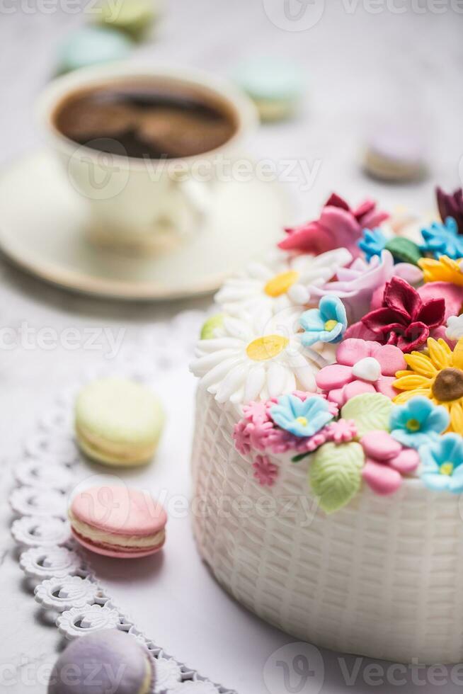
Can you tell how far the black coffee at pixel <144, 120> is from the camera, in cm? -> roughly 68.1 centimetres
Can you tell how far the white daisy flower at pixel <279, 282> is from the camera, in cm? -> roughly 52.8 centimetres
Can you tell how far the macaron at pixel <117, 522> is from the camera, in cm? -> roughly 50.9 centimetres
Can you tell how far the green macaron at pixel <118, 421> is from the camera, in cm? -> roughly 55.3 centimetres
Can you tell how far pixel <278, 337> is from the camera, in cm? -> roughly 50.6 centimetres
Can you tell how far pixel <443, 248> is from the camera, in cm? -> roughly 53.0 centimetres
